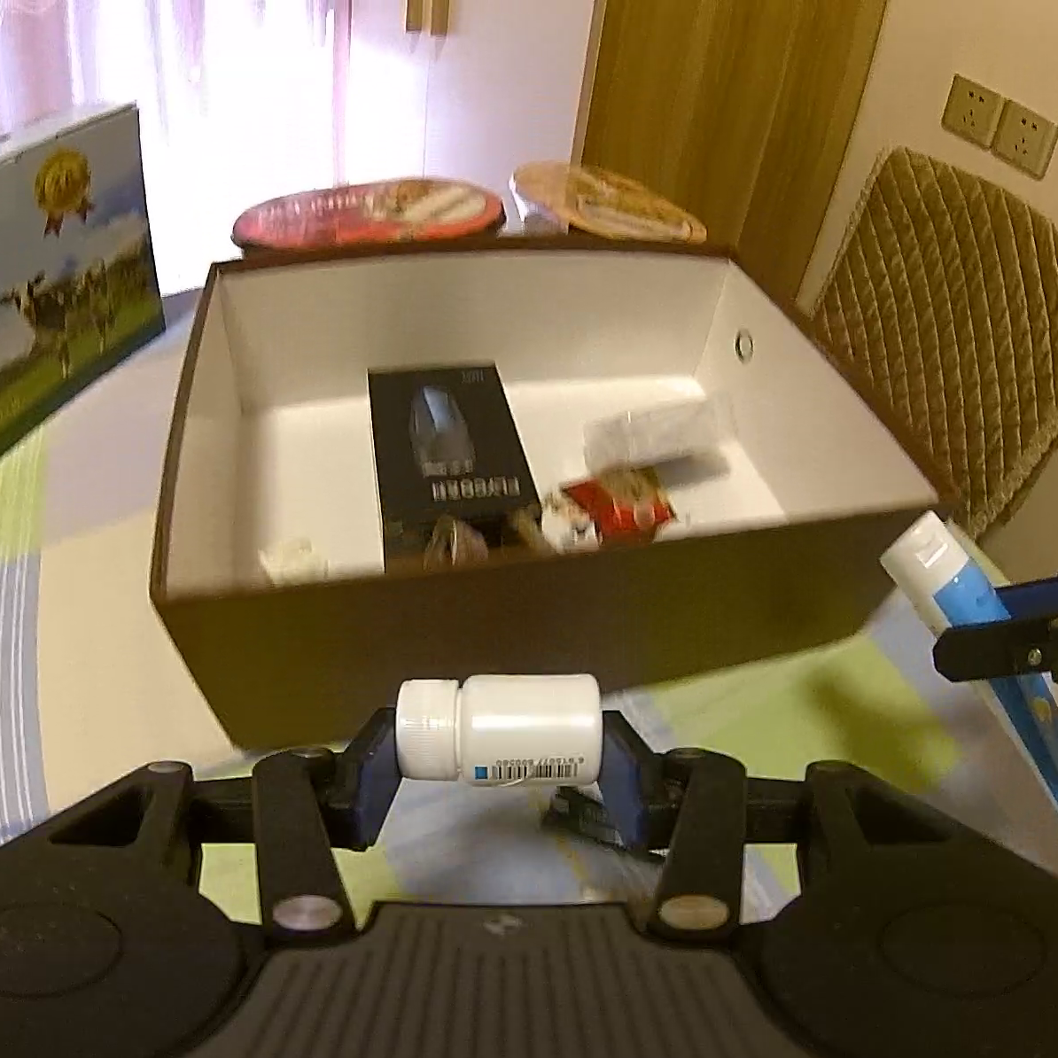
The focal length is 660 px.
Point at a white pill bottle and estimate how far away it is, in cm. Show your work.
Position in the image: (496, 729)
Opposite edges: (396, 731), (601, 729)
Apparent size = sqrt((601 - 396)^2 + (731 - 729)^2) = 205 px
True size: about 4.4 cm
Depth = focal length * true size / apparent size = 660 * 4.4 / 205 = 14.2 cm
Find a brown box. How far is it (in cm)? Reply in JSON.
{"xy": [590, 330], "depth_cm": 43.0}
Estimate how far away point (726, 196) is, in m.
0.743
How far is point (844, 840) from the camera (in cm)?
7.1
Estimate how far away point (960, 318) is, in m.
0.672
